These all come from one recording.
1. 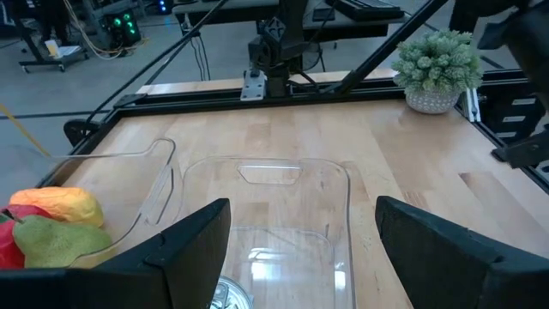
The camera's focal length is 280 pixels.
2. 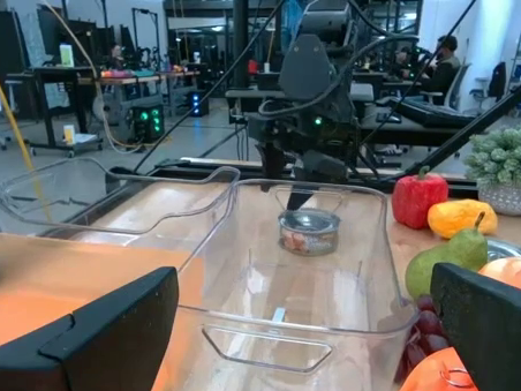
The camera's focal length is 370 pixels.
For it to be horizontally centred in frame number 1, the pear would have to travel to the right.
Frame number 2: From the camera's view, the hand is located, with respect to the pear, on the left.
